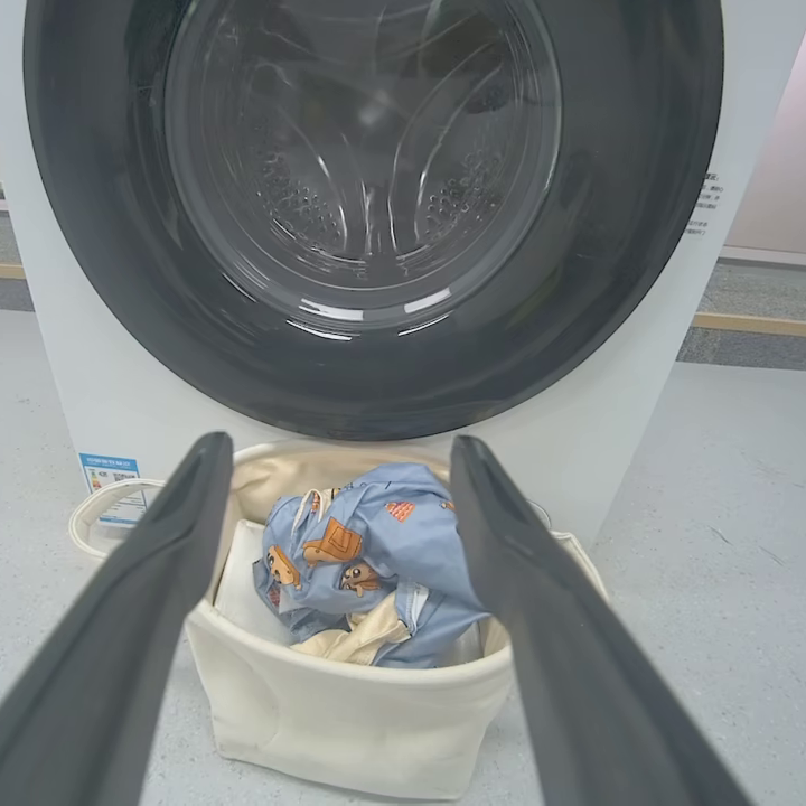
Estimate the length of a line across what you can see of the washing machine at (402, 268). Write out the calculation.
Real size: about 60.7 cm
Opposite edges: (24, 268), (711, 268)
Size in the image = 711 - 24 = 687 px
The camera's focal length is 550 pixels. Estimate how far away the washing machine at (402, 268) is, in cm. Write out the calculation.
Depth = focal length * real size / size in the image = 550 * 60.7 / 687 = 48.6 cm
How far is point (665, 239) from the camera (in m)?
0.411
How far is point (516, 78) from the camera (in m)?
0.392
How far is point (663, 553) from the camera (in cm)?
75.9
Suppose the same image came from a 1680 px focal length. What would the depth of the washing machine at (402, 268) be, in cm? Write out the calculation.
Depth = focal length * real size / size in the image = 1680 * 60.7 / 687 = 148.4 cm
